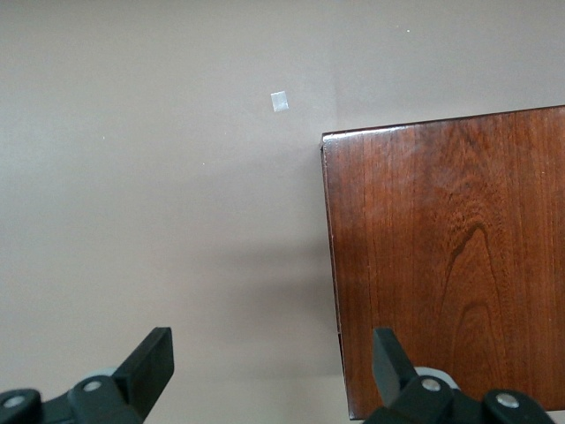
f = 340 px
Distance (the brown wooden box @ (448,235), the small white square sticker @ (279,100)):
13.5 in.
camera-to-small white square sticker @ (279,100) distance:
22.3 in.
